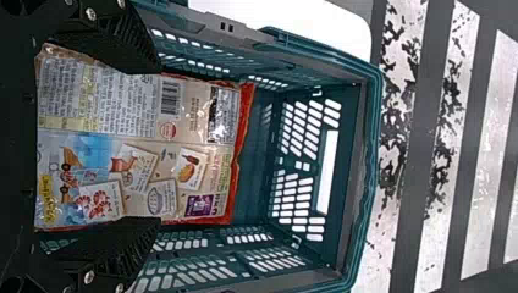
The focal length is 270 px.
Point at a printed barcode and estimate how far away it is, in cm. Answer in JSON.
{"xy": [171, 100], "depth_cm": 25.4}
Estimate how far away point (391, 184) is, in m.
1.74
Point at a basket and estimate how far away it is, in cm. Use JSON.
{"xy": [288, 248], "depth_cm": 29.1}
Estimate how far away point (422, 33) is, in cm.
175.6
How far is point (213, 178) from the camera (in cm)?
28.4
